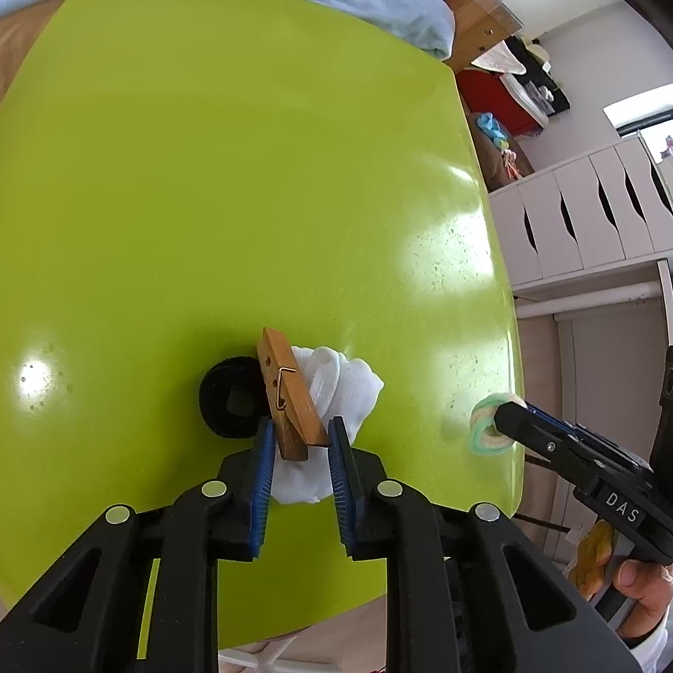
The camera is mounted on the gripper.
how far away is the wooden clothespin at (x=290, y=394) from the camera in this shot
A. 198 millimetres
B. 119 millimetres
B.

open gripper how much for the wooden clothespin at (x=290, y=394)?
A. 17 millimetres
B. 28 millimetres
A.

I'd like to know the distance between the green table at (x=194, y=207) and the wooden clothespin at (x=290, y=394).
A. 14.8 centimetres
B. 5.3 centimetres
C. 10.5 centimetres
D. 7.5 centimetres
C.

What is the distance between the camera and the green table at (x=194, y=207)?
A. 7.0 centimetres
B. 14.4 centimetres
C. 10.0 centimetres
B.

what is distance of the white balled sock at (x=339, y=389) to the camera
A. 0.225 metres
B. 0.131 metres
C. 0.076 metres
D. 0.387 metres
B.

